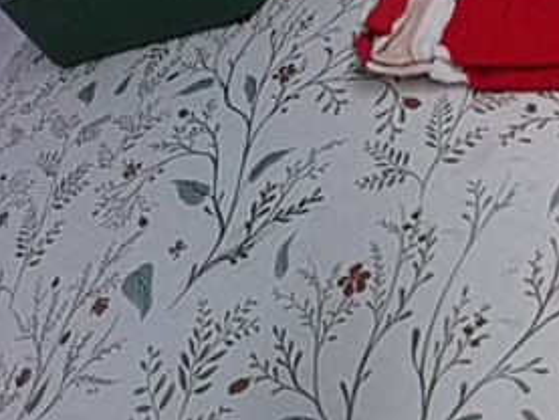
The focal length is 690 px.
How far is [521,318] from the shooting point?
0.226 meters

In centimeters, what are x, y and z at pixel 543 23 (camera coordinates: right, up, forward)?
(12.5, 9.2, 30.7)

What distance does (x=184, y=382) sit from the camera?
0.279 m

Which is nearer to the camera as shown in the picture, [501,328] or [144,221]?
[501,328]

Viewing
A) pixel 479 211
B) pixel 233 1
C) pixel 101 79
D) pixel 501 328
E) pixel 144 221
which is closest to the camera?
pixel 501 328

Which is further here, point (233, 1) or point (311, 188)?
point (233, 1)

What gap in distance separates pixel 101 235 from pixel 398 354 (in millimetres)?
198

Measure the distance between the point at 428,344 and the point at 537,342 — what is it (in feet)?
0.130

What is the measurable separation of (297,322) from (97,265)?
0.136m

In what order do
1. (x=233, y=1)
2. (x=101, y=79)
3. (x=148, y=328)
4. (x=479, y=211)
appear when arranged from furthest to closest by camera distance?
(x=101, y=79), (x=233, y=1), (x=148, y=328), (x=479, y=211)

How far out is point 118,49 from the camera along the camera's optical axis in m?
0.517

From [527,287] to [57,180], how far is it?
31.5 centimetres

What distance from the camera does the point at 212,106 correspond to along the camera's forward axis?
0.405 metres

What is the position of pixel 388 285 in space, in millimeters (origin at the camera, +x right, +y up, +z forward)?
(42, -29, 262)

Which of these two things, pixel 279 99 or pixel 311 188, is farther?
pixel 279 99

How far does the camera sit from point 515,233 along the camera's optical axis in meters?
0.250

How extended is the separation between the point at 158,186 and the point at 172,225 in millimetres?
38

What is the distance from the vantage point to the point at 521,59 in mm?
297

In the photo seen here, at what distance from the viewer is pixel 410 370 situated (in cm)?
23.4

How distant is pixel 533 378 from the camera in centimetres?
21.0

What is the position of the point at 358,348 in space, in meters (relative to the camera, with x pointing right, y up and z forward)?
(0.029, -0.051, 0.251)

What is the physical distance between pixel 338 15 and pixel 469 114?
0.458 ft

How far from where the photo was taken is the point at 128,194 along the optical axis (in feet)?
1.266
